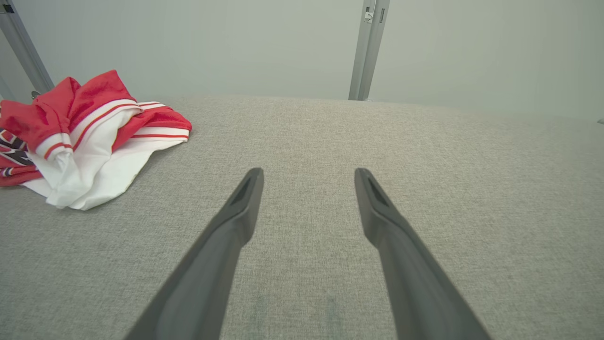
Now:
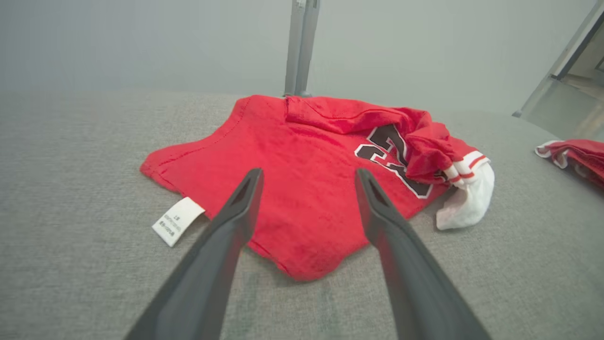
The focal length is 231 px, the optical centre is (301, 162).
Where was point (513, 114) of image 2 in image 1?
[599, 121]
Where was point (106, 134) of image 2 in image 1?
[232, 122]
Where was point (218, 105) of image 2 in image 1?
[305, 104]
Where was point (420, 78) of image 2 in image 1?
[487, 84]
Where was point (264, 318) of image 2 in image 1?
[364, 241]
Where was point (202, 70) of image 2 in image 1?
[279, 79]
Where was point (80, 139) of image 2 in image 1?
[216, 124]
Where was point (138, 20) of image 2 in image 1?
[233, 40]
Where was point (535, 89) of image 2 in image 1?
out of view
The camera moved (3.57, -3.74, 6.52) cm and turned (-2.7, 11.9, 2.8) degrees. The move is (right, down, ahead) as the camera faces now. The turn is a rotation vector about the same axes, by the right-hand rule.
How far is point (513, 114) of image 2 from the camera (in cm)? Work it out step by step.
Match in image 1: (599, 121)
Lens distortion: too large to triangulate
Depth ≈ 93.8 cm
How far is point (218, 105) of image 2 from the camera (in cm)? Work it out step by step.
Match in image 1: (305, 104)
Lens distortion: small
Without the rotation = (305, 104) rotated by (2.7, -11.9, -2.8) degrees = (253, 92)
Parallax in x = 253 - 218 = 35 px
Pixels from centre = 253 - 301 = -48 px
Depth = (focal length · move right - pixels from centre · move ahead) / parallax = (231 · 3.57 - (-48) · 6.52) / 35 = (824.67 - (-312.96)) / 35 = 1137.63 / 35 = 32.5 cm
